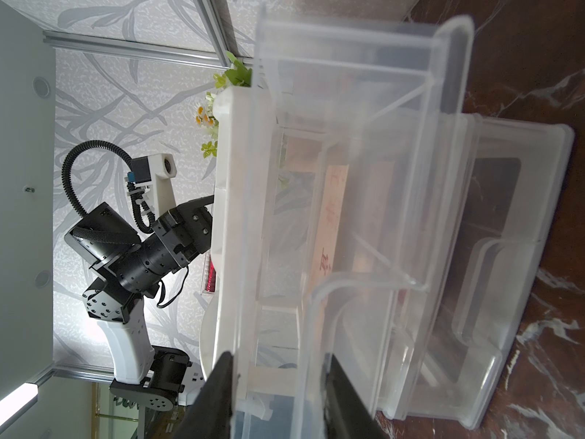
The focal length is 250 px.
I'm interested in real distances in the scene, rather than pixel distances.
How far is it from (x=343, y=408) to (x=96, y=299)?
1.327 ft

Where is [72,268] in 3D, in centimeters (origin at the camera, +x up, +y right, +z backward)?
(-15.7, -76.3, -79.8)

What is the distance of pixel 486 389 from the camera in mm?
216

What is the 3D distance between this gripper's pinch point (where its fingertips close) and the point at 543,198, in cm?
21.9

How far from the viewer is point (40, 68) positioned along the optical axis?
0.73 meters

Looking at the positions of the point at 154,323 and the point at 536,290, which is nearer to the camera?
the point at 536,290

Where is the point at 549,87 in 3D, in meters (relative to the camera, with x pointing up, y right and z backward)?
(0.092, 0.192, -0.201)

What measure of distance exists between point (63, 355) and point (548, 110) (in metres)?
1.32

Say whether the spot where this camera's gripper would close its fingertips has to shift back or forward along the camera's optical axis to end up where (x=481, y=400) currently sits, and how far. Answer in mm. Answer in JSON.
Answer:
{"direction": "forward", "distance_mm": 124}

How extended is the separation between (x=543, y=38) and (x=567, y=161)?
10.0cm

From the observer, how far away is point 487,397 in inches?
8.45

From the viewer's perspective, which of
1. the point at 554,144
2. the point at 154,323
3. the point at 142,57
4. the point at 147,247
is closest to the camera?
the point at 554,144

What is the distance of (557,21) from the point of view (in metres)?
0.20

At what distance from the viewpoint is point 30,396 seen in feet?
2.26

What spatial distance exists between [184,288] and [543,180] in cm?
88.0

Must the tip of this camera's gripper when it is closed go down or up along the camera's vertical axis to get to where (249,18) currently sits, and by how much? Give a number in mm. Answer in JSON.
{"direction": "up", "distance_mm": 480}

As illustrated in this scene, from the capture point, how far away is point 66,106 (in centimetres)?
73.8

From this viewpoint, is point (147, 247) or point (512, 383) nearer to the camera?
point (512, 383)

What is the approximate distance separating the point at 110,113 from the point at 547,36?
96.9 centimetres

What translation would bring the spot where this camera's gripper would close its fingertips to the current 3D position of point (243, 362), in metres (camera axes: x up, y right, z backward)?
(-0.003, -0.014, -0.004)

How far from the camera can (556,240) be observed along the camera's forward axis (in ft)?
0.60

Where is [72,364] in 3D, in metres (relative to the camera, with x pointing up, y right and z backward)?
(-0.494, -0.804, -0.839)

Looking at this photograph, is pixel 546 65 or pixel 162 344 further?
pixel 162 344

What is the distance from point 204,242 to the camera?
323mm

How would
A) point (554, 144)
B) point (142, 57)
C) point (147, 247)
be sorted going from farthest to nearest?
point (142, 57) > point (147, 247) > point (554, 144)

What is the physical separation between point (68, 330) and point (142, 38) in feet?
3.09

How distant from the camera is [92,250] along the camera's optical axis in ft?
1.03
